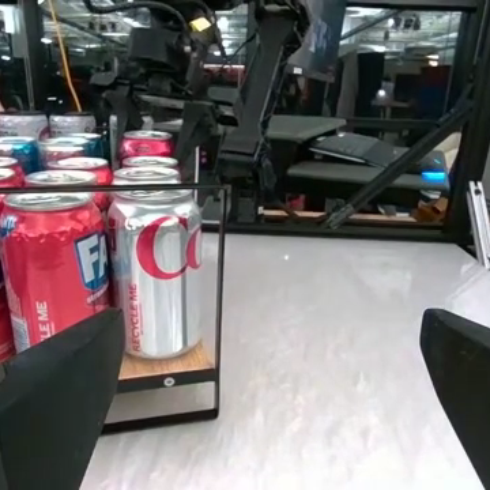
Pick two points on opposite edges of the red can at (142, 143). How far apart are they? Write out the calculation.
Physical size ~ 5.1 cm
Edges: (122, 146), (172, 141)
Size in pixels = sqrt((172 - 122)**2 + (146 - 141)**2) = 50 px
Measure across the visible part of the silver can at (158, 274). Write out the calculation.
Physical size ~ 6.0 cm
Edges: (114, 276), (201, 273)
Size in pixels = sqrt((201 - 114)**2 + (276 - 273)**2) = 87 px
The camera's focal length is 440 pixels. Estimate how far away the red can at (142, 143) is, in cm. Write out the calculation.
Distance from the camera = focal length * physical size / size in pixels = 440 * 5.1 / 50 = 44.9 cm
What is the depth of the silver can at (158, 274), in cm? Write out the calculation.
Distance from the camera = focal length * physical size / size in pixels = 440 * 6.0 / 87 = 30.3 cm
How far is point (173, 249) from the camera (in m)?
0.291
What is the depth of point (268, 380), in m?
0.380
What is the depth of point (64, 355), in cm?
7.8
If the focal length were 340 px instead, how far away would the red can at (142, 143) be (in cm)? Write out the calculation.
Distance from the camera = focal length * physical size / size in pixels = 340 * 5.1 / 50 = 34.7 cm
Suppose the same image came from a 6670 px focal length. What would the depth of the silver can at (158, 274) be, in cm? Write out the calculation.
Distance from the camera = focal length * physical size / size in pixels = 6670 * 6.0 / 87 = 460.0 cm
